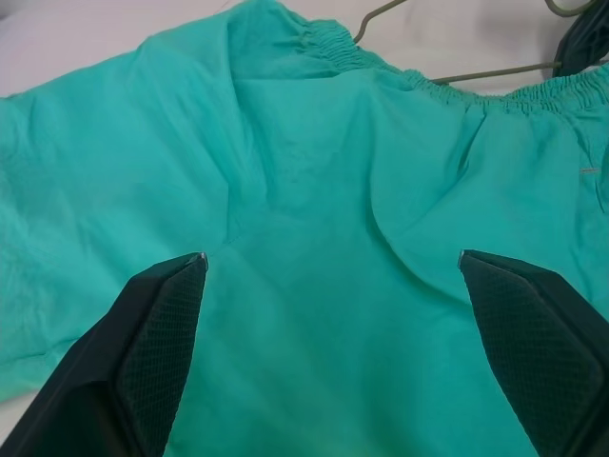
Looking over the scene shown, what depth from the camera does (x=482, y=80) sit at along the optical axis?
0.959 feet

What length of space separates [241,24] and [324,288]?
24.0 centimetres

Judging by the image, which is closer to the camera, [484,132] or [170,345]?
[170,345]

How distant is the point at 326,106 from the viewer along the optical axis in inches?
9.11

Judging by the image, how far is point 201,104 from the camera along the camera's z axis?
25.2cm

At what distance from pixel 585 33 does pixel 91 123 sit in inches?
14.37

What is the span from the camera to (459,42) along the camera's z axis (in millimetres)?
326

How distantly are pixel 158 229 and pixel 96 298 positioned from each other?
0.152 feet

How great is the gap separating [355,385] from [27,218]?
21.0 centimetres

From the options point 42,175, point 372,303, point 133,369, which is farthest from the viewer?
point 42,175

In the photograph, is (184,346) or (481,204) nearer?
(184,346)

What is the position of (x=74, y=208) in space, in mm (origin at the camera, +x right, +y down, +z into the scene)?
(-136, -14, 222)

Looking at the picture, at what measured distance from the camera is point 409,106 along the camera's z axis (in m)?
0.235

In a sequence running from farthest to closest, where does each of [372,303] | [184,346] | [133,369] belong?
[372,303], [184,346], [133,369]

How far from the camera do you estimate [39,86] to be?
295 mm

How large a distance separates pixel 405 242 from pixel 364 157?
57 millimetres

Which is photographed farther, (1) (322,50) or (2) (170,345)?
(1) (322,50)

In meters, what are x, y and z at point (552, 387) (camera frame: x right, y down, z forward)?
(0.044, 0.028, 0.067)

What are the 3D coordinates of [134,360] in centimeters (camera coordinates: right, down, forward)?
(-2.8, 2.1, 6.2)

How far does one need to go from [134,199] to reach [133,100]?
3.83 inches

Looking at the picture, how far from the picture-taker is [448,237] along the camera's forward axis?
0.612ft

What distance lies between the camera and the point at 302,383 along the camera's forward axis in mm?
152

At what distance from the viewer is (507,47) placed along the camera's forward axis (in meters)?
0.318
